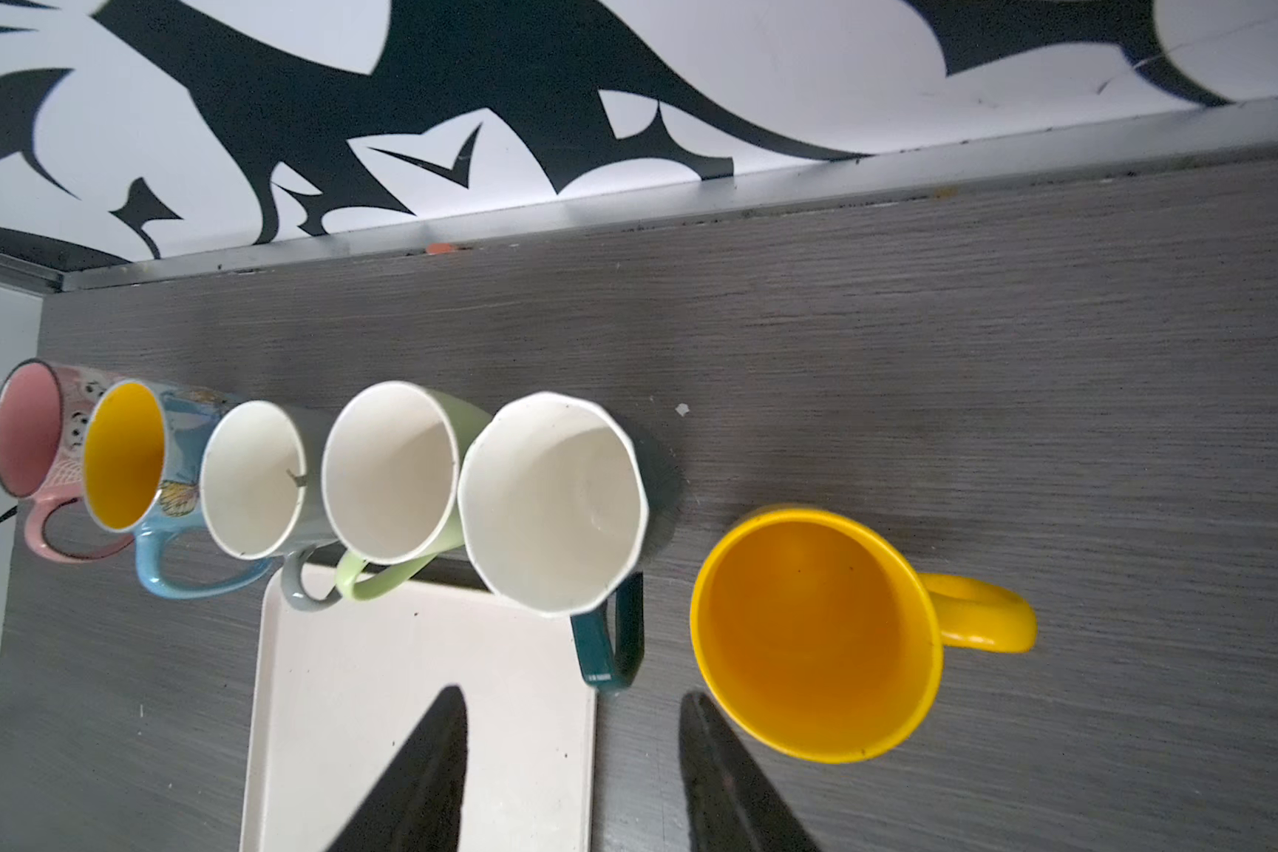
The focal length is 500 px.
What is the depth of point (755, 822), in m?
0.070
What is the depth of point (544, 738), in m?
0.307
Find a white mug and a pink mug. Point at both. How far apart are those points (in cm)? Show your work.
White mug: pixel (403, 434), depth ≈ 26.6 cm
Pink mug: pixel (38, 418), depth ≈ 35.6 cm
Difference in the image plane ≈ 29.4 cm
Depth difference = 35.6 - 26.6 = 9.0 cm
Distance = sqrt(difference in the image plane^2 + depth difference^2) = sqrt(29.4^2 + 9.0^2) = 30.7 cm
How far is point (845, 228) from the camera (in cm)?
28.1
